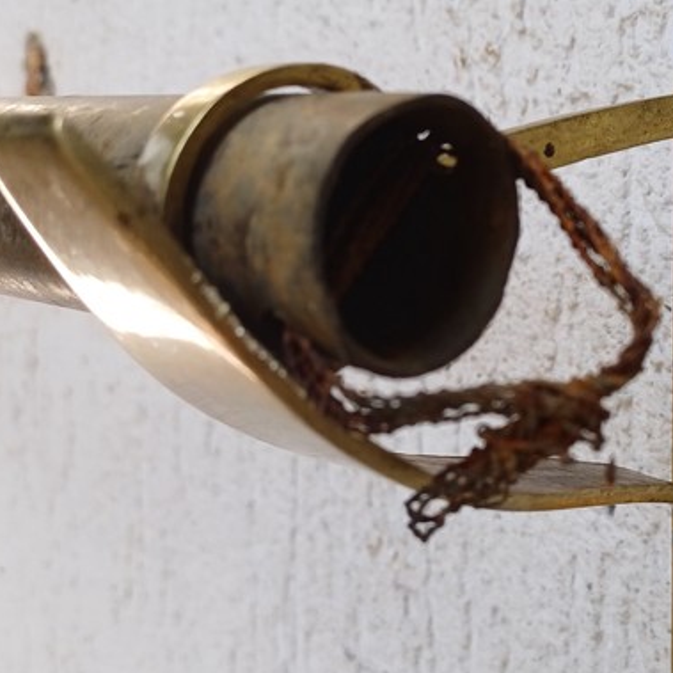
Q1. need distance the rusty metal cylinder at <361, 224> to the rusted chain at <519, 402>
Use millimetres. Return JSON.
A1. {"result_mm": 43}

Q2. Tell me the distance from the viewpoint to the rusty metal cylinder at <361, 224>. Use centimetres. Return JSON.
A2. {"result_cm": 36.3}

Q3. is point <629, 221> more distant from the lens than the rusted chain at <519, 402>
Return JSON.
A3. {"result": true}

